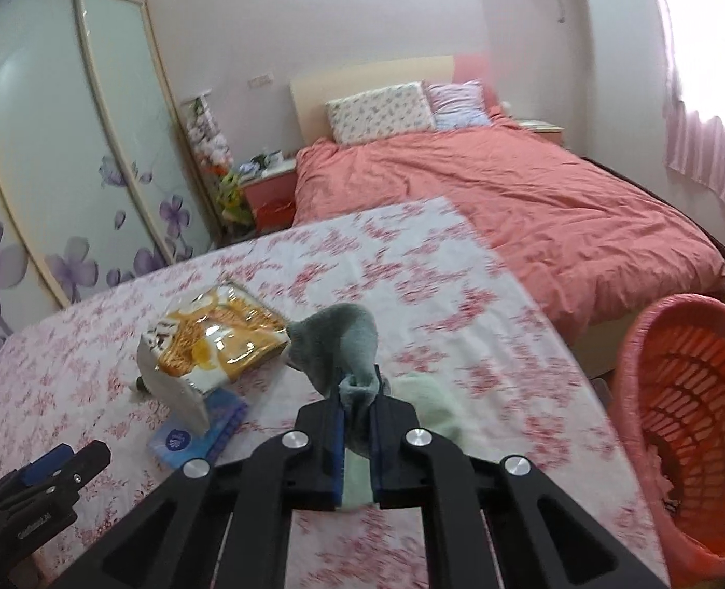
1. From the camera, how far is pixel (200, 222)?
Approx. 210.5 cm
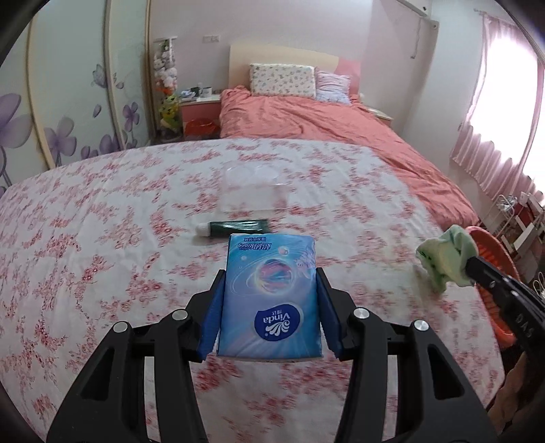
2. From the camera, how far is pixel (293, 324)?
Approx. 9.0 cm
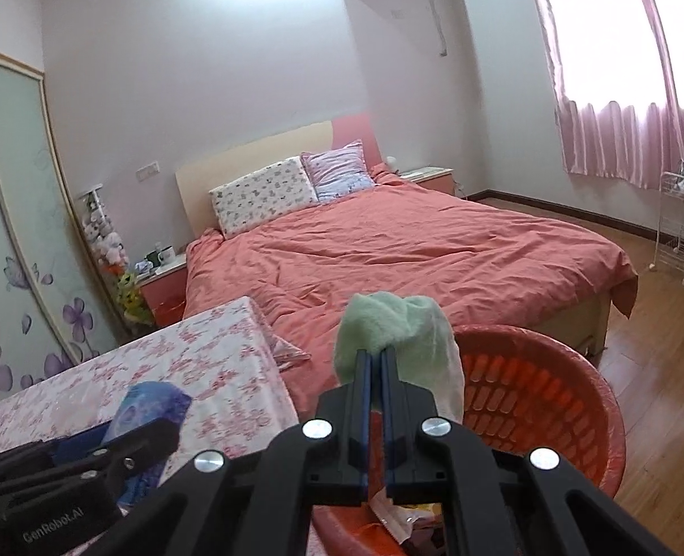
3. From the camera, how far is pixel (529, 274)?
Approx. 85.2 cm
